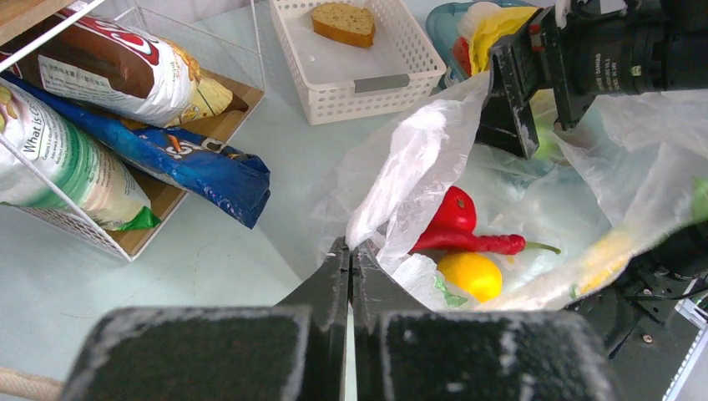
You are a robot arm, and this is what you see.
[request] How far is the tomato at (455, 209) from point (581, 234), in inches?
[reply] 8.3 inches
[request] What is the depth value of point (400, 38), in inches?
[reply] 23.8 inches
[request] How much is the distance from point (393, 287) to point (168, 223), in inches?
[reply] 16.1 inches
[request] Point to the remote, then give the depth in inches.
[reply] I can't spot any remote.
